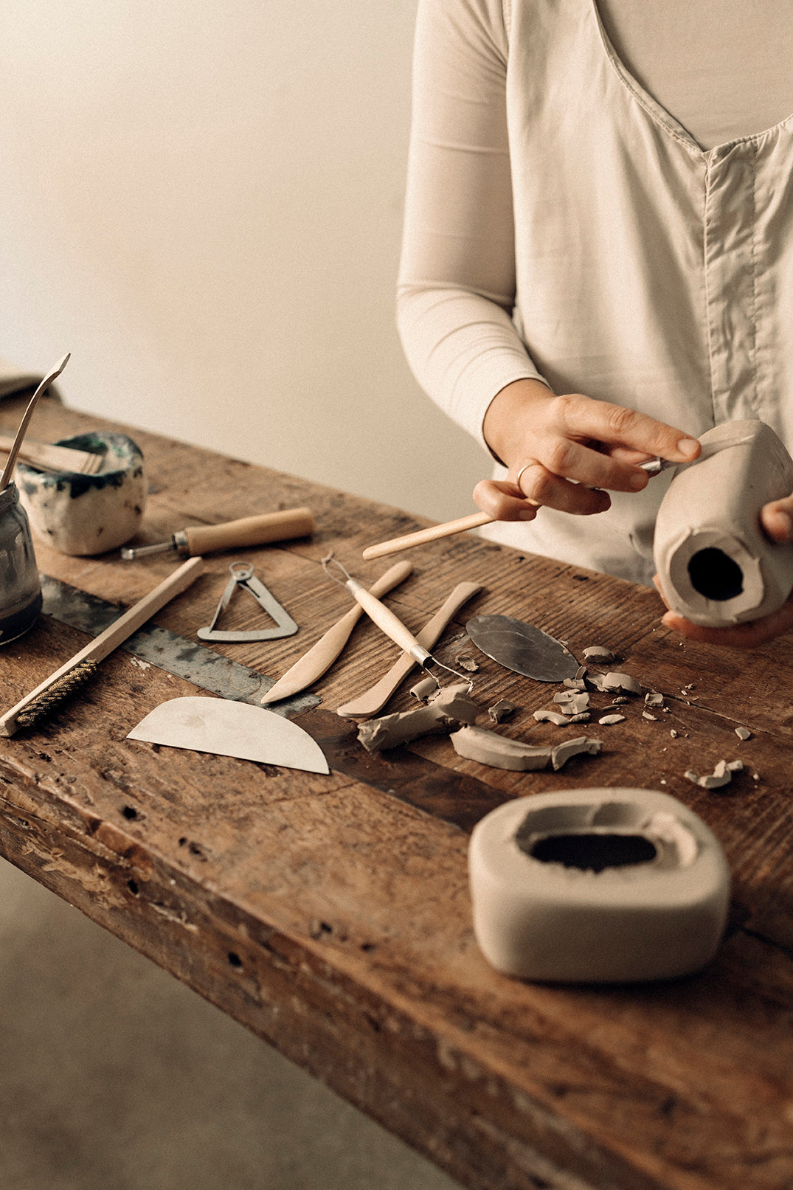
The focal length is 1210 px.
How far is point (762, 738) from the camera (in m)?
0.632
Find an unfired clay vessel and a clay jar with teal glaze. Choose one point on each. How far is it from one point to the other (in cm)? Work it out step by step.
Unfired clay vessel: at (597, 888), depth ≈ 49.1 cm
Clay jar with teal glaze: at (87, 498), depth ≈ 81.2 cm
Gap in the image plane ≈ 34.3 cm
Depth gap = 81.2 - 49.1 = 32.1 cm
Straight-line distance = √(gap in the image plane² + depth gap²) = √(34.3² + 32.1²) = 47.0 cm
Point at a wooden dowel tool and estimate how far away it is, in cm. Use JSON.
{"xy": [428, 535], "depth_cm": 76.2}
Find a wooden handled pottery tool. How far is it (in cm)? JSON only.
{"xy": [234, 535], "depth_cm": 83.5}
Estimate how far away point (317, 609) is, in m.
0.765
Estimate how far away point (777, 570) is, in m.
0.581
